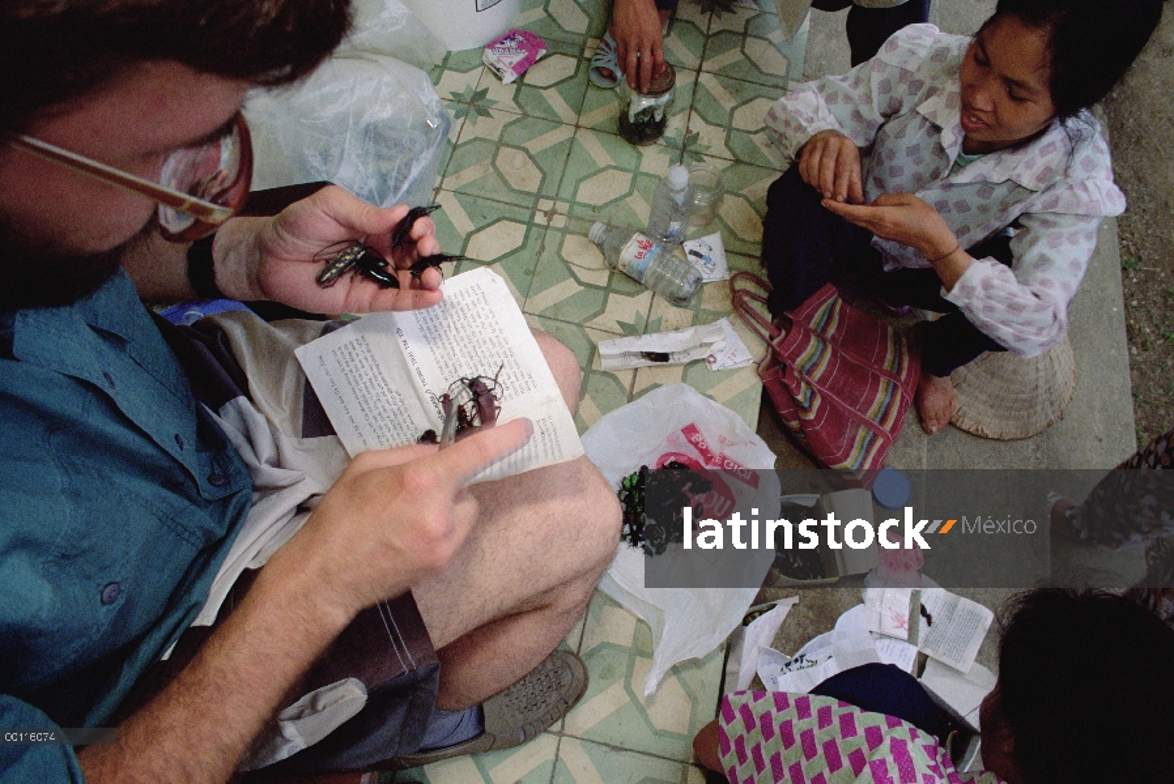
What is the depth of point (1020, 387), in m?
1.836
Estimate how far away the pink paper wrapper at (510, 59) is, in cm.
203.7
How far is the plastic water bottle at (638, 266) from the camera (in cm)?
178.7
